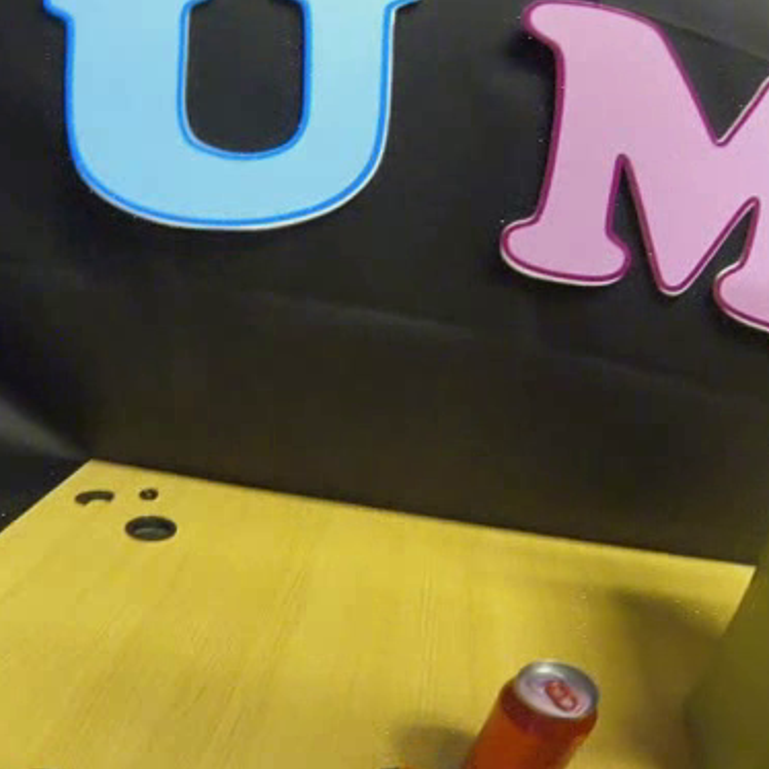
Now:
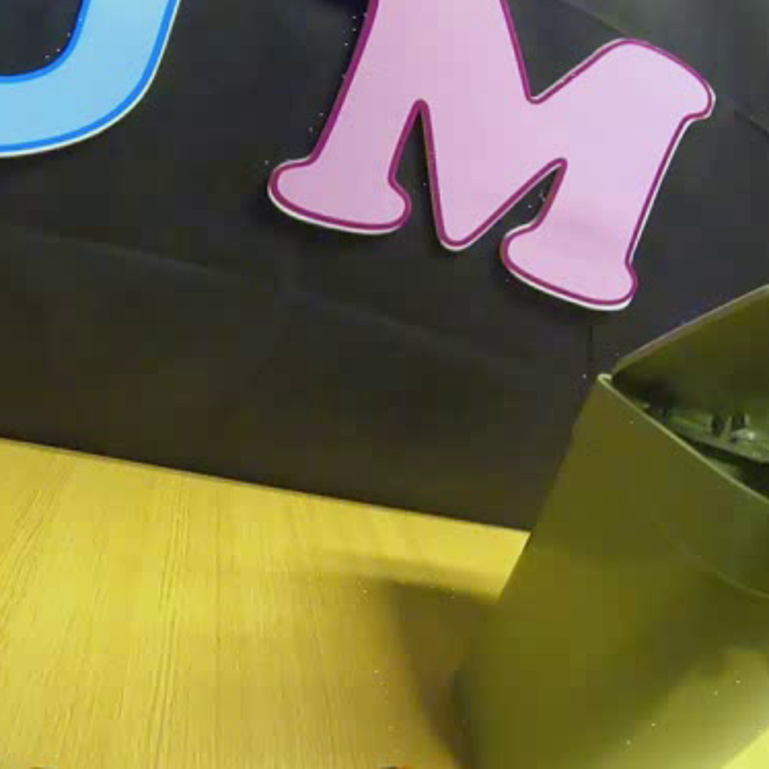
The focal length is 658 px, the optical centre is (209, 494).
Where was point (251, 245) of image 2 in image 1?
[490, 303]
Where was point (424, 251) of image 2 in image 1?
[647, 299]
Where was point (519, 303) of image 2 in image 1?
[737, 341]
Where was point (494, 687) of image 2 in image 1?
[720, 713]
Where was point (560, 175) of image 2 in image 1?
[755, 214]
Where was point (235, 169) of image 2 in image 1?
[466, 232]
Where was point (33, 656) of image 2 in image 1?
[307, 685]
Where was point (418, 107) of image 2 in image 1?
[620, 161]
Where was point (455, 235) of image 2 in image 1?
[671, 280]
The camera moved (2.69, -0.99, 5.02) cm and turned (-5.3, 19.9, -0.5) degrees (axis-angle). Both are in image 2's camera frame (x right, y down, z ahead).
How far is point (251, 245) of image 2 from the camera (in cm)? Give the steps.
Same point in image 1: (490, 303)
Lens distortion: too large to triangulate
Depth ≈ 51.1 cm
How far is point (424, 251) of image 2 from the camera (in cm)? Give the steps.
Same point in image 1: (647, 299)
Lens distortion: too large to triangulate
Depth ≈ 50.6 cm
